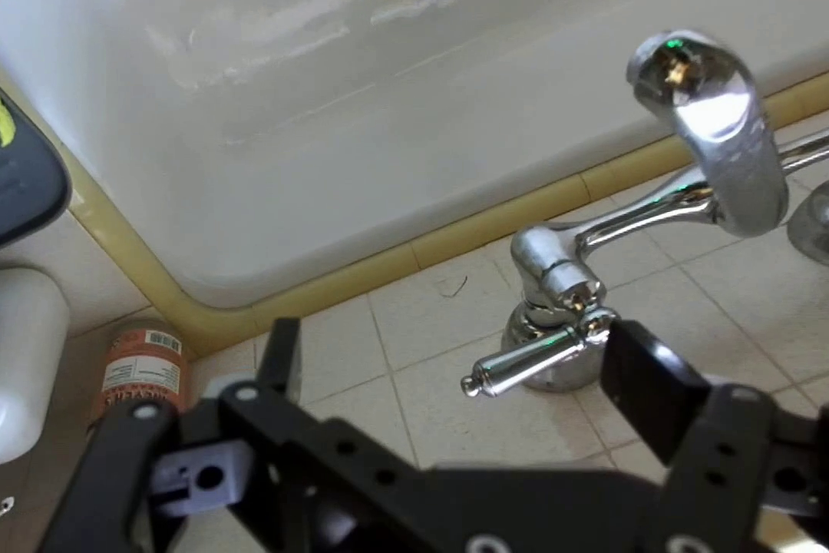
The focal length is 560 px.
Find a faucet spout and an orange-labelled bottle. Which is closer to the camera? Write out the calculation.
Faucet spout: at (731, 154), depth ≈ 21.3 cm
Orange-labelled bottle: at (143, 368), depth ≈ 42.1 cm
Depths: 21.3 < 42.1
Closer: faucet spout
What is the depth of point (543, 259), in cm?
30.7
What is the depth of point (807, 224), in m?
0.36
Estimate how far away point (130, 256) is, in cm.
43.3
